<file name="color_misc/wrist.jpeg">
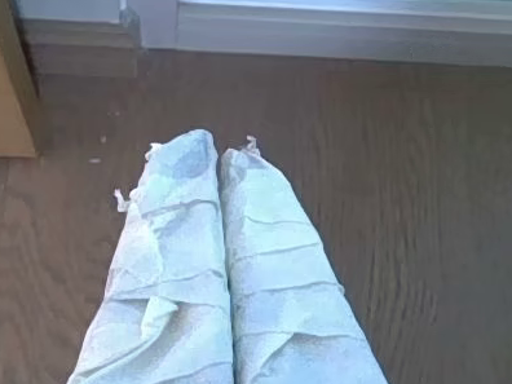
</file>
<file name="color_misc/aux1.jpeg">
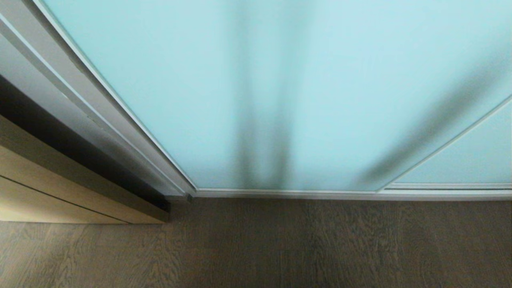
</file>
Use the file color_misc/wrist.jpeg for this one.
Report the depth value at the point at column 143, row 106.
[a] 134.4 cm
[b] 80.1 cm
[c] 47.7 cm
b
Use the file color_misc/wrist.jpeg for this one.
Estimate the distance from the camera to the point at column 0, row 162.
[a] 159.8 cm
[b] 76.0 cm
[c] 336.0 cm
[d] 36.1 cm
b
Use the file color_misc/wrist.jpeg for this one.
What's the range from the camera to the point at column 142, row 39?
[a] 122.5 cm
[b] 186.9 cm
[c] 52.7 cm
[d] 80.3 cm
d
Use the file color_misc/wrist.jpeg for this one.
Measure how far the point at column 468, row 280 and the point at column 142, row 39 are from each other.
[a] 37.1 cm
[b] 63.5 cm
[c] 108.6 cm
a
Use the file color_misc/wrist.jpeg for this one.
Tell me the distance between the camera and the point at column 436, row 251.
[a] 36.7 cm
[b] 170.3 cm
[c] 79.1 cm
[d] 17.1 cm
c
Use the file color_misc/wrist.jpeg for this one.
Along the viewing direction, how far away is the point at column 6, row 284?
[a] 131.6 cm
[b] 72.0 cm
b
